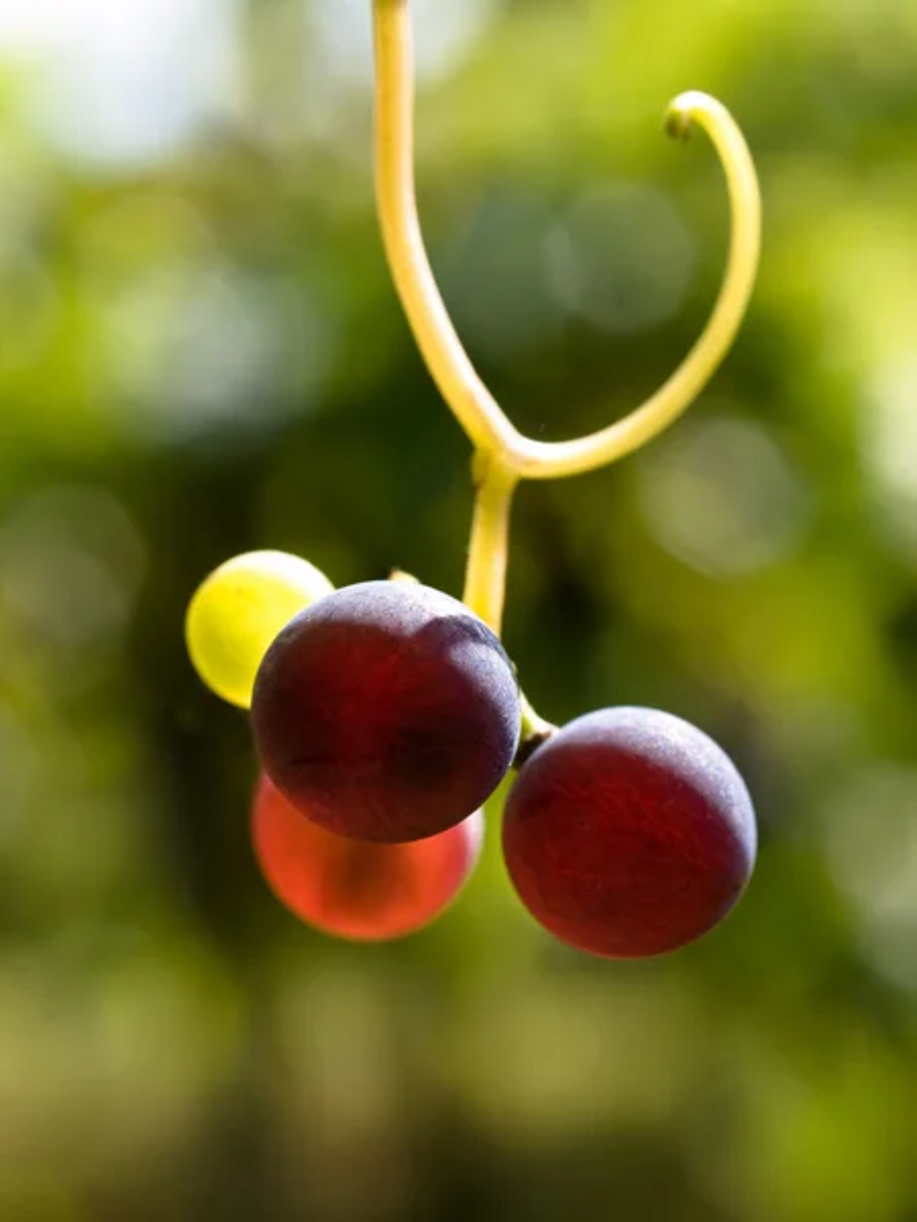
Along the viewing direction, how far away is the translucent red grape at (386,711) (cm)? 12.0 cm
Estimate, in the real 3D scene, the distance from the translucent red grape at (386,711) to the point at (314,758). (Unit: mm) 5 mm
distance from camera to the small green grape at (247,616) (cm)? 14.4 cm
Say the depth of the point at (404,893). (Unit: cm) 15.1 cm
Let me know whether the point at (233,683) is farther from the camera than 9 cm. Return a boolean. true
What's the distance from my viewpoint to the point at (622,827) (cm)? 13.1 cm
